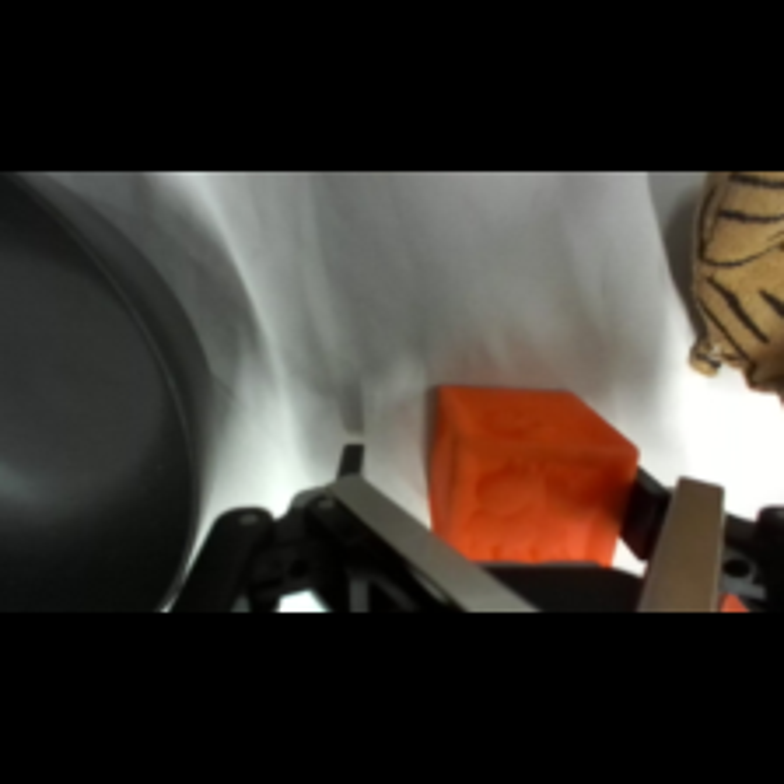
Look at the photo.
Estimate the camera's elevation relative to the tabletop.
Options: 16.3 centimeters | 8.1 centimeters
16.3 centimeters
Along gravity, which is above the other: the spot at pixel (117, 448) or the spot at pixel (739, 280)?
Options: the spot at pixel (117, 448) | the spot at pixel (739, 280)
the spot at pixel (739, 280)
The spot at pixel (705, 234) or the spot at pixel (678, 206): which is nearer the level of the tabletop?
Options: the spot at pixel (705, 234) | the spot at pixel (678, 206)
the spot at pixel (678, 206)
